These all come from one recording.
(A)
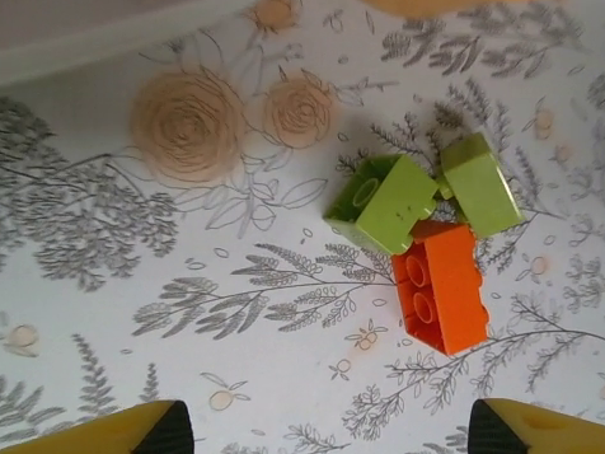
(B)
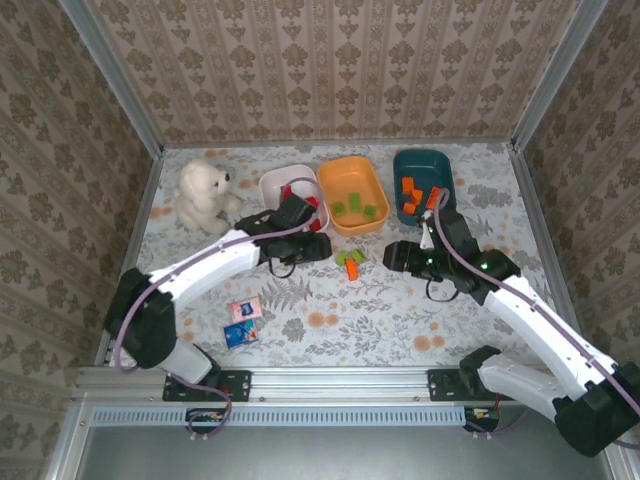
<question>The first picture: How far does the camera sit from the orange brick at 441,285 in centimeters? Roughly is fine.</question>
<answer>The orange brick at 441,285 sits about 18 cm away.</answer>
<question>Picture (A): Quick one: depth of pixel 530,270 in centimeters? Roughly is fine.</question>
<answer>Pixel 530,270 sits about 23 cm away.</answer>
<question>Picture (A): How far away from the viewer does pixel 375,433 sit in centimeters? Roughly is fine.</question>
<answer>The depth is 21 cm.</answer>
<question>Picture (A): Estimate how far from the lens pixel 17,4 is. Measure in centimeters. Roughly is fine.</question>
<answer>I'd say 16 cm.</answer>
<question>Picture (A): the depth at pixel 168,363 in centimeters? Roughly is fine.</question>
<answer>About 18 cm.</answer>
